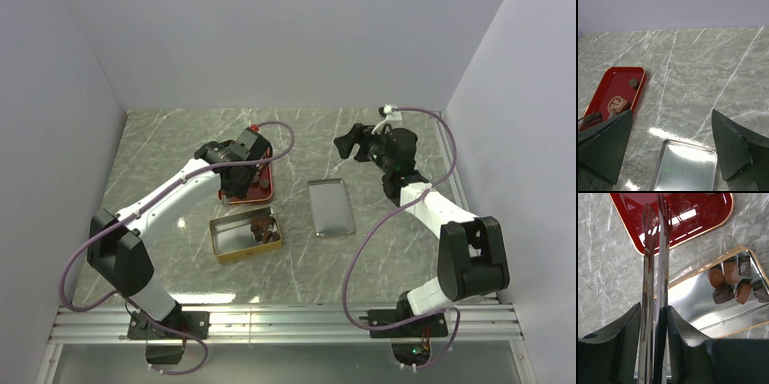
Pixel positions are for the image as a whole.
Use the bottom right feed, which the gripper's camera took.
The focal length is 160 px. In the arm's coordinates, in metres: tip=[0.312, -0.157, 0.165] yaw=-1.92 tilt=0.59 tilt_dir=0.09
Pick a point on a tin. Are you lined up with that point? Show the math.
Tin: pixel (693, 312)
Spot straight below the gripper: (681, 271)
Error right in the image ≈ 0.028 m
Error up in the image ≈ -0.081 m
Image right, in the arm's axes = (cos(yaw), sin(yaw)) = (cos(-1.92), sin(-1.92)) = (-0.342, -0.940)
Image up, in the arm's axes = (-sin(yaw), cos(yaw)) = (0.940, -0.342)
Move = error right × image right + error up × image up = 0.028 × (-0.342, -0.940) + (-0.081) × (0.940, -0.342) = (-0.086, 0.001) m
New position = tip + move = (0.312, -0.157) + (-0.086, 0.001) = (0.226, -0.156) m
Length of the move = √((-0.086)² + 0.001²) = 0.086 m
Lined up (within 0.02 m)? 0.086 ≥ 0.02, so no
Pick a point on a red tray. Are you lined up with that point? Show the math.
Red tray: pixel (705, 213)
Spot straight below the gripper: (681, 271)
Error right in the image ≈ 0.034 m
Error up in the image ≈ 0.097 m
Image right, in the arm's axes = (cos(yaw), sin(yaw)) = (cos(-1.92), sin(-1.92)) = (-0.342, -0.940)
Image up, in the arm's axes = (-sin(yaw), cos(yaw)) = (0.940, -0.342)
Move = error right × image right + error up × image up = 0.034 × (-0.342, -0.940) + 0.097 × (0.940, -0.342) = (0.080, -0.065) m
New position = tip + move = (0.312, -0.157) + (0.080, -0.065) = (0.392, -0.222) m
Length of the move = √(0.080² + (-0.065)²) = 0.103 m
Lined up (within 0.02 m)? 0.103 ≥ 0.02, so no
